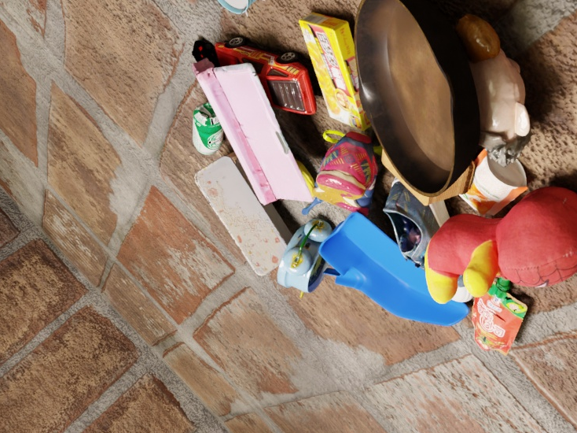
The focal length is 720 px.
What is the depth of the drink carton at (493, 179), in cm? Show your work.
Edges: (516, 160), (487, 217)
Real size across the line of sight ≈ 8.0 cm
Size in the image = √((516 − 487)² + (217 − 160)²) = 64 px
Distance from the camera = focal length × real size / size in the image = 720 × 8.0 / 64 = 90.0 cm
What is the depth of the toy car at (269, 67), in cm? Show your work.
Edges: (222, 41), (315, 113)
Real size across the line of sight ≈ 17.0 cm
Size in the image = √((315 − 222)² + (113 − 41)²) = 118 px
Distance from the camera = focal length × real size / size in the image = 720 × 17.0 / 118 = 103.7 cm
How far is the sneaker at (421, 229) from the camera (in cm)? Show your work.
Edges: (394, 178), (470, 300)
Real size across the line of sight ≈ 19.6 cm
Size in the image = √((470 − 394)² + (300 − 178)²) = 144 px
Distance from the camera = focal length × real size / size in the image = 720 × 19.6 / 144 = 98.0 cm
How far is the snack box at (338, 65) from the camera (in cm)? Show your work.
Edges: (320, 13), (357, 128)
Real size across the line of sight ≈ 15.6 cm
Size in the image = √((357 − 320)² + (128 − 13)²) = 121 px
Distance from the camera = focal length × real size / size in the image = 720 × 15.6 / 121 = 92.8 cm
